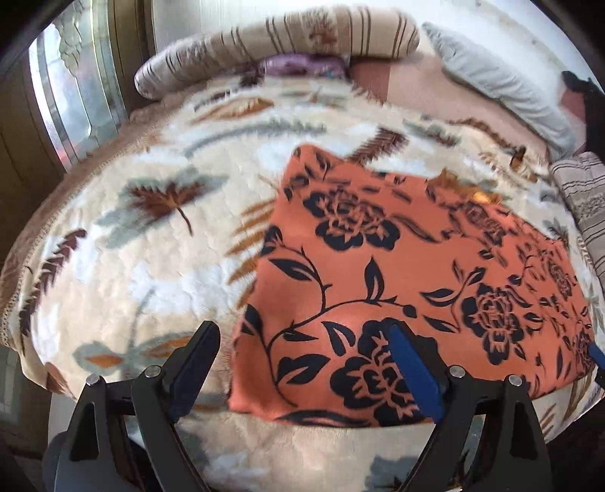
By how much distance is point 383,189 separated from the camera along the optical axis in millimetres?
227

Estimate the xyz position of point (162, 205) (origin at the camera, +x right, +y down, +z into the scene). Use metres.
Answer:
(-0.150, -0.059, 0.213)

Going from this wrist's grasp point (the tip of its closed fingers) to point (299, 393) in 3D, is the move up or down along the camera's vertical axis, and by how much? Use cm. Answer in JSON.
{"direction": "down", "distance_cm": 3.7}

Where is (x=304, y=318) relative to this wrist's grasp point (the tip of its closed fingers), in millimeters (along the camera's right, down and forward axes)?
(2, 0, 6)

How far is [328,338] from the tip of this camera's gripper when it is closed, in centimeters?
1.9

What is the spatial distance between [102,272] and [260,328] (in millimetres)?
176

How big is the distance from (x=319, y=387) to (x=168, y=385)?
0.265 ft

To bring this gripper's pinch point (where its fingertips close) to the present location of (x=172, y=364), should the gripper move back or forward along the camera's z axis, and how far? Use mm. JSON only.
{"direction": "back", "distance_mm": 58}

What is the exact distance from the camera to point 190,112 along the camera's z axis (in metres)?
0.388

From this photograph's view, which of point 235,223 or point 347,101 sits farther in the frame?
point 347,101

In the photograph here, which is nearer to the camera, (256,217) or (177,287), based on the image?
(177,287)

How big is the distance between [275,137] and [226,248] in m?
0.212

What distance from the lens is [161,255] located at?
179 millimetres

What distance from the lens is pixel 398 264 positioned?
0.165 meters

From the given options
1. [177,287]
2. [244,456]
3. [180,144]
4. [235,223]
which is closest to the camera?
[244,456]

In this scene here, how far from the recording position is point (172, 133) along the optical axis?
1.086 feet

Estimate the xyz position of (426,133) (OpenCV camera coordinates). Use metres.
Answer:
(0.270, -0.273, 0.395)

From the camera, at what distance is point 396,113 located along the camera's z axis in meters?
0.438

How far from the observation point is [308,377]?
11.7 centimetres

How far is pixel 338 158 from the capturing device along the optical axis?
0.769ft

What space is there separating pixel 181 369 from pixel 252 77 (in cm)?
65.3

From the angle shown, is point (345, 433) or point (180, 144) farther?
point (180, 144)

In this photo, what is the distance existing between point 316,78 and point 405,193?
1.525 feet

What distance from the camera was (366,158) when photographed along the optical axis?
0.301m

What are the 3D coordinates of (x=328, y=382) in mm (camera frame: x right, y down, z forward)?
(15, 68, 116)

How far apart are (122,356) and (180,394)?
11.7cm

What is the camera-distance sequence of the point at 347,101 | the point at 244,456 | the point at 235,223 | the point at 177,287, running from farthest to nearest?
the point at 347,101 > the point at 235,223 > the point at 177,287 > the point at 244,456
